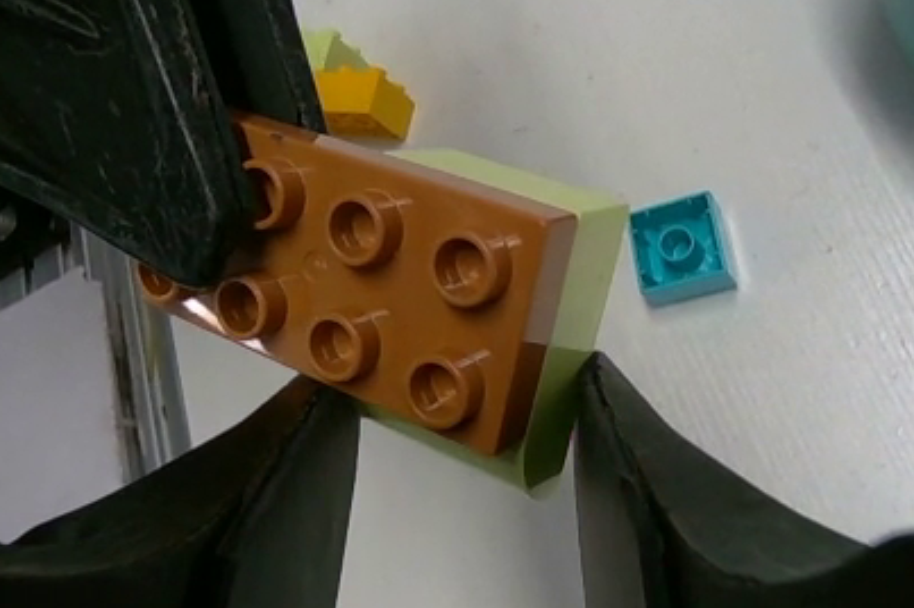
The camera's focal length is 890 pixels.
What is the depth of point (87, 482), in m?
0.43
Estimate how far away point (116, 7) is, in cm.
11.7
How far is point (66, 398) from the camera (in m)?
0.46
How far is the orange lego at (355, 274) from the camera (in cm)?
11.5
